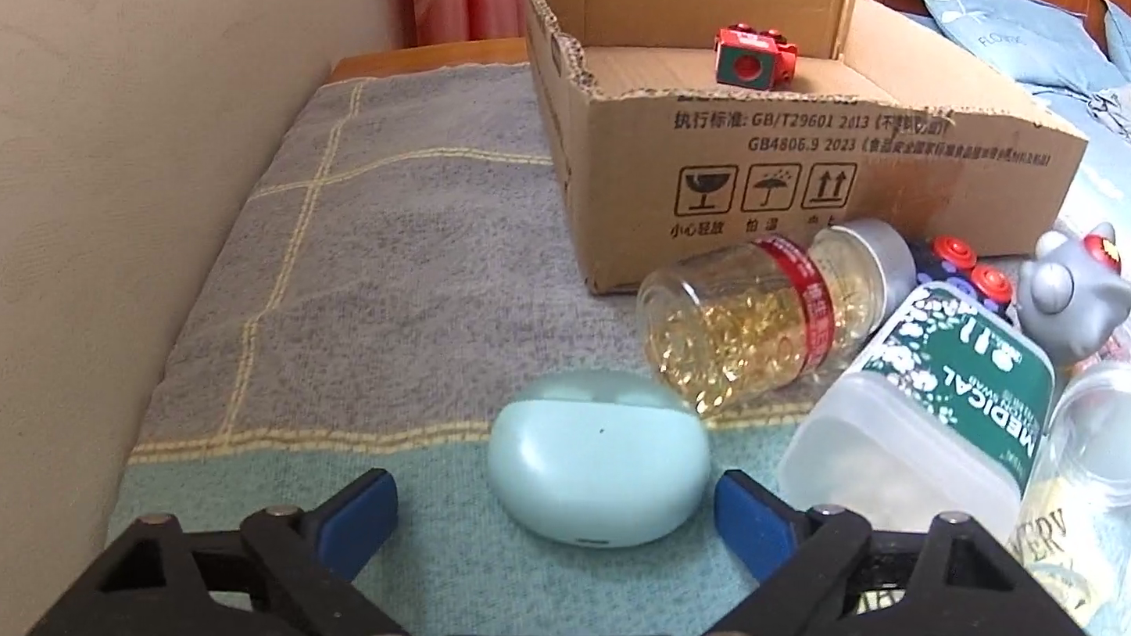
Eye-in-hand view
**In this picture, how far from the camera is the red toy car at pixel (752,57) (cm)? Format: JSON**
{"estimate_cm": 30.4}

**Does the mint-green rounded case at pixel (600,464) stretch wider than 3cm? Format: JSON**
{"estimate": true}

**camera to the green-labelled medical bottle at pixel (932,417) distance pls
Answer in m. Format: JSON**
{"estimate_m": 0.121}

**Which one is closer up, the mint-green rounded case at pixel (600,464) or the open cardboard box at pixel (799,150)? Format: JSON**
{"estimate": "mint-green rounded case"}

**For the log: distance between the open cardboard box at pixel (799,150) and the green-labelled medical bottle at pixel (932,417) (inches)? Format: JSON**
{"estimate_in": 3.8}

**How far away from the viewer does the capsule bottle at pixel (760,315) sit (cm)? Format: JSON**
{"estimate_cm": 15.1}

